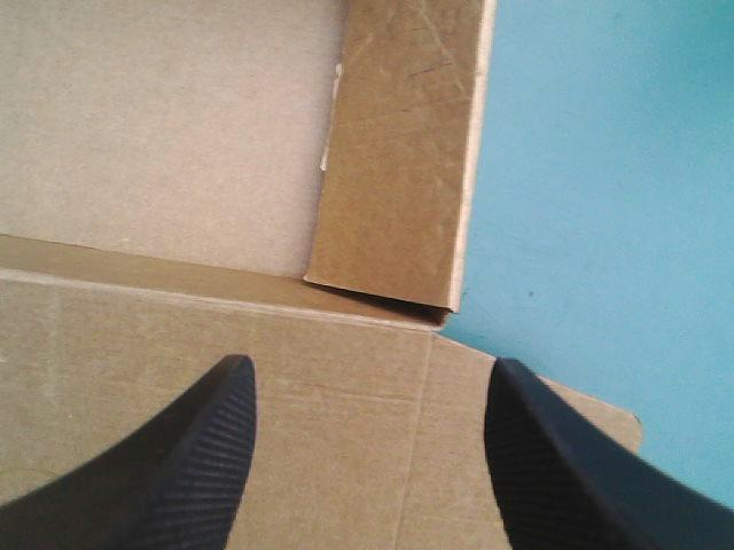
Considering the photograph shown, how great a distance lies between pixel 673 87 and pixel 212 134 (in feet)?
0.867

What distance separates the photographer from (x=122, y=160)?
0.319 meters

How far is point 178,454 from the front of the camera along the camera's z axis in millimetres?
80

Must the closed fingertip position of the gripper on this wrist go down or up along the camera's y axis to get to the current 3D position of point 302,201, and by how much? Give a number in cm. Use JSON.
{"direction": "up", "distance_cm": 5.9}

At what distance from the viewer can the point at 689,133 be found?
1.070 feet

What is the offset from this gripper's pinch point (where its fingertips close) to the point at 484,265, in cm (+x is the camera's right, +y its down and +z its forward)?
(6.5, -2.3, 19.5)

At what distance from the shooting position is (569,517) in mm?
79

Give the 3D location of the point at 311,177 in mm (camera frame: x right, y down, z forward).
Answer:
(-31, -40, 320)

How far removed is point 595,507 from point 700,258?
299 mm

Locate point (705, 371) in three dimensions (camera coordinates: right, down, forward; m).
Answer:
(0.189, 0.069, 0.318)

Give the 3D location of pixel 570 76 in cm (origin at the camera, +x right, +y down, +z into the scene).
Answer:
(11.7, -9.9, 32.7)

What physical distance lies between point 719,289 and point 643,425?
0.088m

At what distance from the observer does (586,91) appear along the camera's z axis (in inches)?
12.85

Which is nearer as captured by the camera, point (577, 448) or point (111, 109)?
point (577, 448)

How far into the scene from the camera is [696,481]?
31.4 centimetres

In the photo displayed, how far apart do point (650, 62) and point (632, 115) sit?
0.033 metres

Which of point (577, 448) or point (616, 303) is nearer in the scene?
point (577, 448)

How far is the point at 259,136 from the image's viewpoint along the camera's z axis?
0.321 m

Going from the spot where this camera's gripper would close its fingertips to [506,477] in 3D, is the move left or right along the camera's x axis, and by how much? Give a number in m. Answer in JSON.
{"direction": "right", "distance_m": 0.025}

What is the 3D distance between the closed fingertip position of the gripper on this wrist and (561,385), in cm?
19.2

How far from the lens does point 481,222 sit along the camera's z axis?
319 millimetres

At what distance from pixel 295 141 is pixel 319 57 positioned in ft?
0.166

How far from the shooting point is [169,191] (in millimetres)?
318
